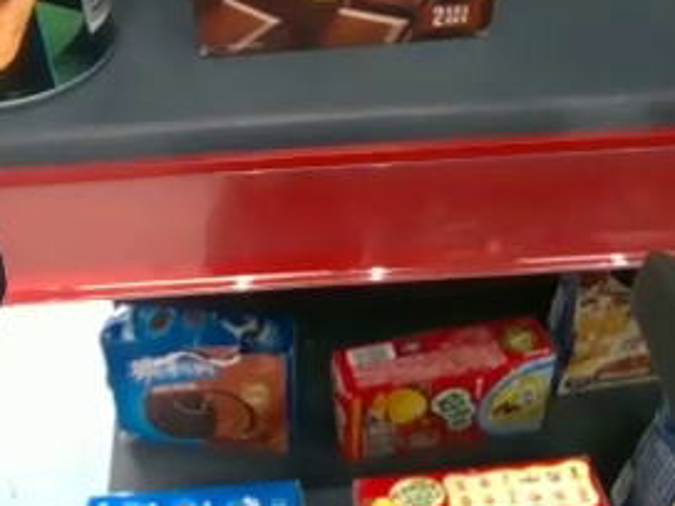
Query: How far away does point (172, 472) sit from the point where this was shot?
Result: 585 mm
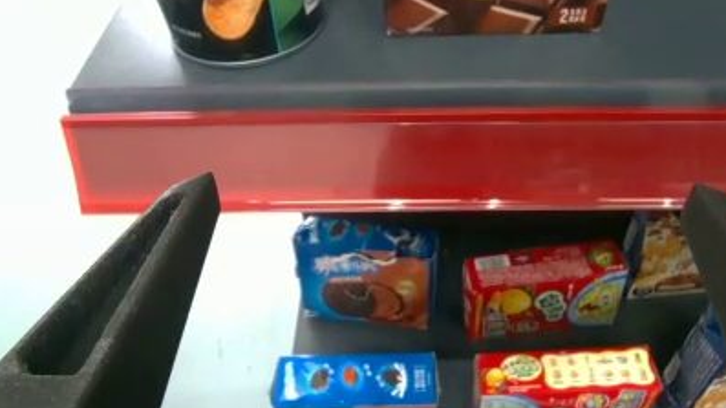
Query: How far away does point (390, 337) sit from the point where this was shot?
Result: 602 mm
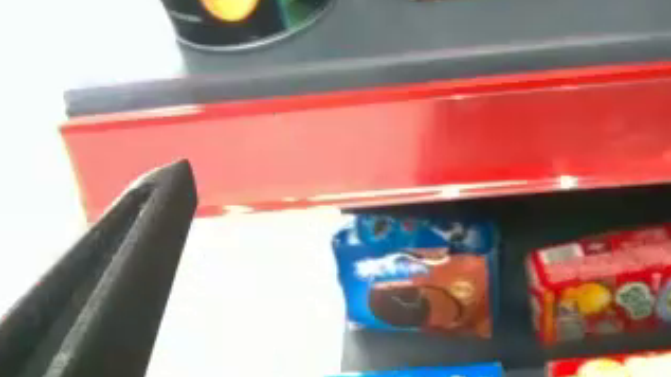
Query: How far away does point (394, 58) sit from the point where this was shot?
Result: 233 mm
